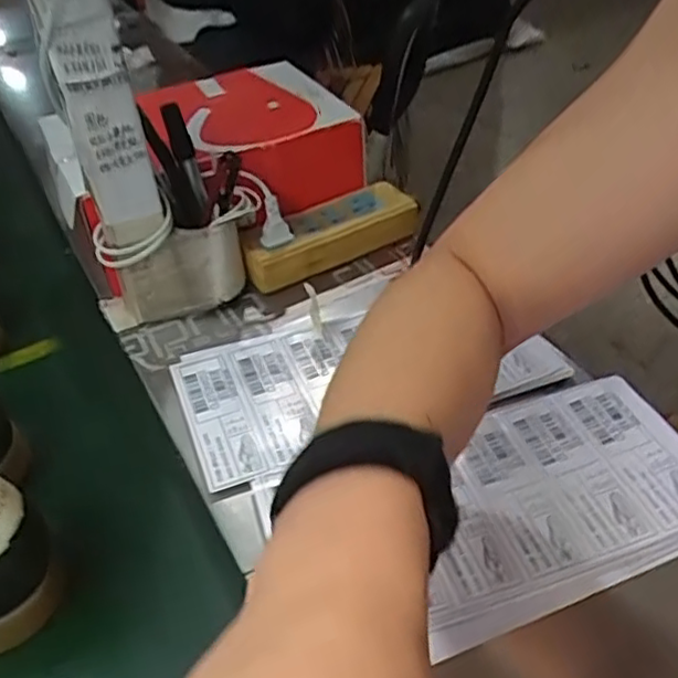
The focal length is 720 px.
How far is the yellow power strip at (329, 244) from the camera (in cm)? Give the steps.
Edge pixels: (246, 267), (417, 203)
Actual size ~ 15.6 cm
Apparent size = sqrt((417 - 246)**2 + (267 - 203)**2) = 183 px
Depth = focal length * actual size / apparent size = 720 * 15.6 / 183 = 61.4 cm
